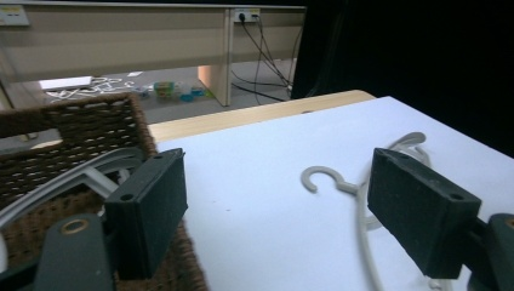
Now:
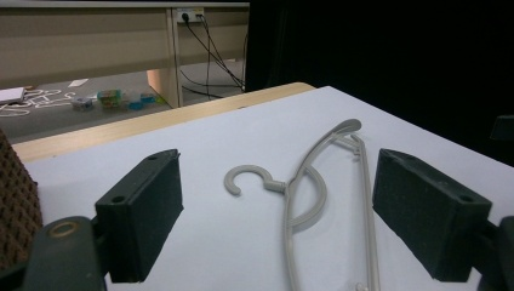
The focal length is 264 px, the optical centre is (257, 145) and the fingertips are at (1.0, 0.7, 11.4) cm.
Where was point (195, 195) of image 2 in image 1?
[274, 190]
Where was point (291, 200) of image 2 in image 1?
[363, 201]
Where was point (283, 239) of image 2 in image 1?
[359, 235]
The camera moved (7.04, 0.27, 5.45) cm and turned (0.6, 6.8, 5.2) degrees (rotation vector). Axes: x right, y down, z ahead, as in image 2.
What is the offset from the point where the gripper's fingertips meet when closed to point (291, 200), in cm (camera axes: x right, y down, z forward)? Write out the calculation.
In image 1: (363, 201)
Lens distortion: small
Without the rotation = (363, 201) rotated by (-0.6, -6.8, -5.2) degrees = (333, 194)
Parallax in x = 333 - 291 = 42 px
Pixels from centre = 333 - 257 = 76 px
Depth = (focal length × move right - pixels from centre × move ahead) / parallax = (264 × 7.04 - 76 × 5.45) / 42 = (1858.56 - 414.2) / 42 = 1444.36 / 42 = 34.4 cm
Right of the camera = (x - centre x) × depth / focal length = (291 - 257) × 34.4 / 264 = 4.4 cm
Down from the camera = (y - centre y) × depth / focal length = (200 - 145) × 34.4 / 264 = 7.2 cm
From the fingertips = (right, down, depth) - fingertips = (4.4, 7.2, 34.4) - (1.0, 0.7, 11.4) = (3.4, 6.5, 23.0) cm
Is that point where the fingertips would close? no
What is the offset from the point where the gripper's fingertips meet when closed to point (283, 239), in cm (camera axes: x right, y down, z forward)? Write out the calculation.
In image 1: (359, 235)
Lens distortion: small
Without the rotation = (359, 235) rotated by (-0.6, -6.8, -5.2) degrees = (332, 227)
Parallax in x = 332 - 283 = 49 px
Pixels from centre = 332 - 257 = 75 px
Depth = (focal length × move right - pixels from centre × move ahead) / parallax = (264 × 7.04 - 75 × 5.45) / 49 = (1858.56 - 408.75) / 49 = 1449.81 / 49 = 29.6 cm
Right of the camera = (x - centre x) × depth / focal length = (283 - 257) × 29.6 / 264 = 2.9 cm
Down from the camera = (y - centre y) × depth / focal length = (239 - 145) × 29.6 / 264 = 10.5 cm
From the fingertips = (right, down, depth) - fingertips = (2.9, 10.5, 29.6) - (1.0, 0.7, 11.4) = (1.9, 9.8, 18.2) cm
Is that point where the fingertips would close? no
